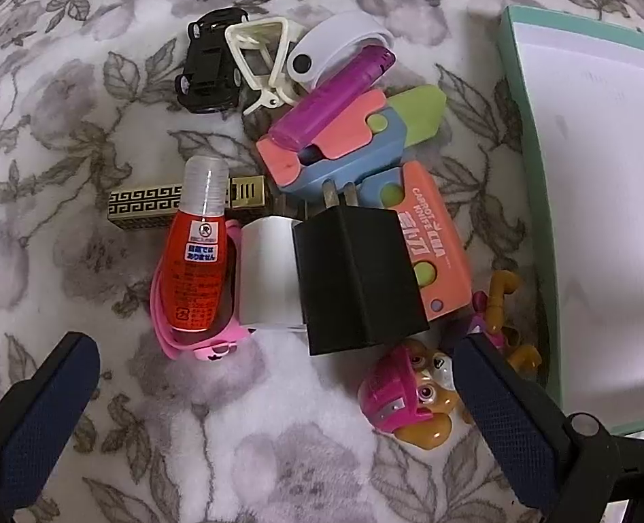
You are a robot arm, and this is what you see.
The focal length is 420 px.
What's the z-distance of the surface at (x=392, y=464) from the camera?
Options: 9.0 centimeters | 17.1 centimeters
17.1 centimeters
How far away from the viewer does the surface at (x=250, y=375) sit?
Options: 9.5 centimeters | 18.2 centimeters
18.2 centimeters
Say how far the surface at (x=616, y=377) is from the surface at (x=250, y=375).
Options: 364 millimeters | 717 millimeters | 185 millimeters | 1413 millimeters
185 millimeters
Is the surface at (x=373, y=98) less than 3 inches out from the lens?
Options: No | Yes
No
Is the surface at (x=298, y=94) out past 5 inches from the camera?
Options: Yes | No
Yes
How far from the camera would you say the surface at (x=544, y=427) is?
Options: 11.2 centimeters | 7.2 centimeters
7.2 centimeters
